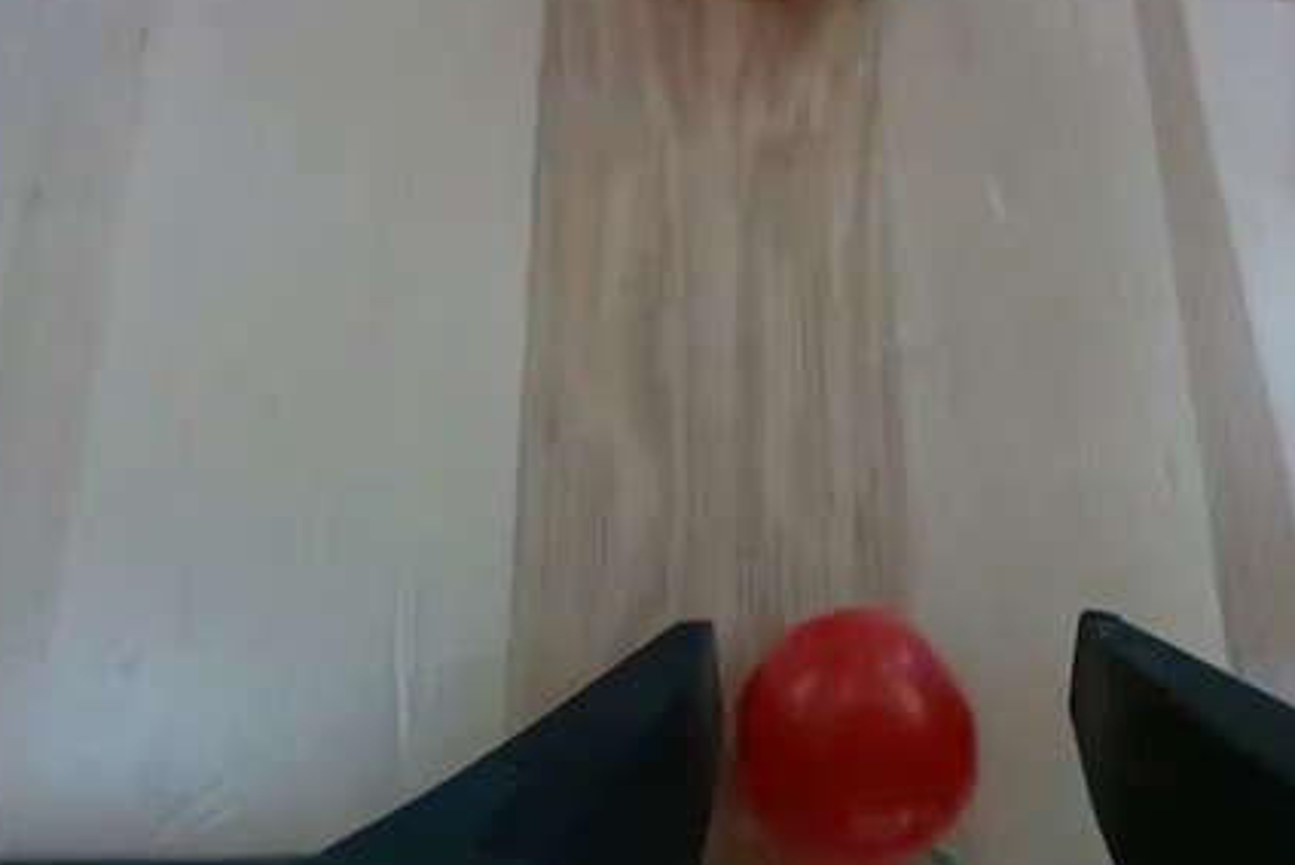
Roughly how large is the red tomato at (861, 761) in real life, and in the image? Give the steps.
Actual size ≈ 2.5 cm
Opposite edges: (795, 628), (910, 857)
Apparent size = √((910 − 795)² + (857 − 628)²) = 256 px
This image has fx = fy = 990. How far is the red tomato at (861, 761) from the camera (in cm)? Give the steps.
Distance = focal length × actual size ÷ apparent size = 990 × 2.5 ÷ 256 = 9.7 cm
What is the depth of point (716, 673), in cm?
10.9
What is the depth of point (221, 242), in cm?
10.9
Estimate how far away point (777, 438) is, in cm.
12.1
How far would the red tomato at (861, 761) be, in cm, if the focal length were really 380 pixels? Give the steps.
Distance = focal length × actual size ÷ apparent size = 380 × 2.5 ÷ 256 = 3.7 cm
